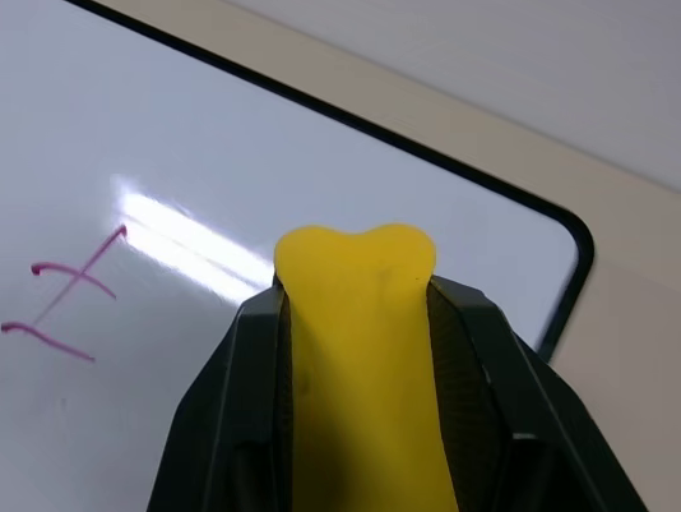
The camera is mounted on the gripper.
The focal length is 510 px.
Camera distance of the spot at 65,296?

Along the camera's viewing axis, the spot at 65,296 is 156 mm out.

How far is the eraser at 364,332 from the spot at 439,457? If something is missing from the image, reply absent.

Straight-line distance, the eraser at 364,332 to the spot at 439,457: 26 mm.

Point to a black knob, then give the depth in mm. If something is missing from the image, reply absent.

absent

